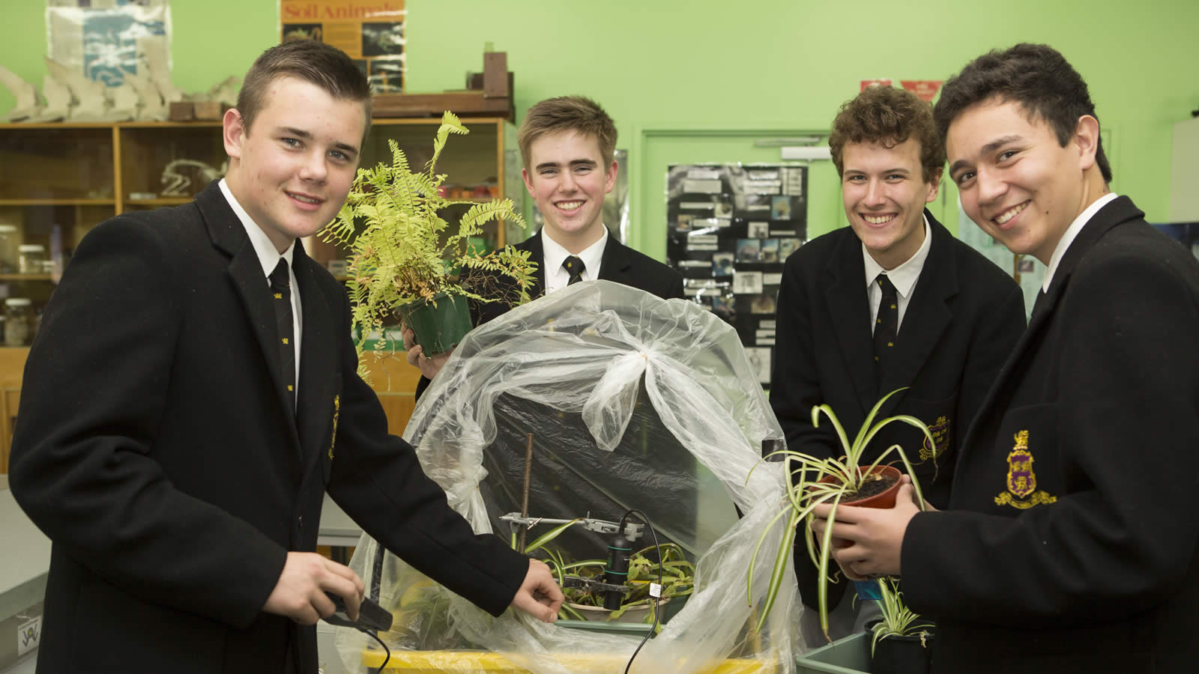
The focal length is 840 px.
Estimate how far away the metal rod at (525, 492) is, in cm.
135.1
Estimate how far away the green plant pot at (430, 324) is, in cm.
135.5
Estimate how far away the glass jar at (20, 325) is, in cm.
398.4
